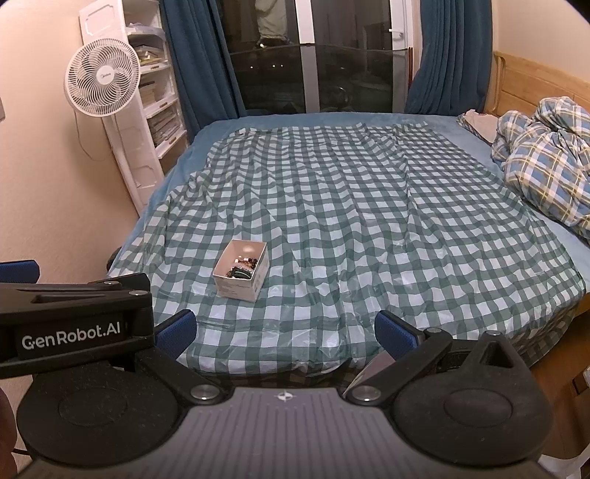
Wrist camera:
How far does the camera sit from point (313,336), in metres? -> It's about 0.498 metres away.
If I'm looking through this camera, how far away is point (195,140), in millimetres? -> That's 1411 millimetres.
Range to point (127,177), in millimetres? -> About 1153 millimetres.
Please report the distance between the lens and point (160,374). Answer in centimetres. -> 6.2 centimetres.
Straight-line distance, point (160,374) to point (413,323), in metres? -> ~0.527 metres
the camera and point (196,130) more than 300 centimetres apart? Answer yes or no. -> no
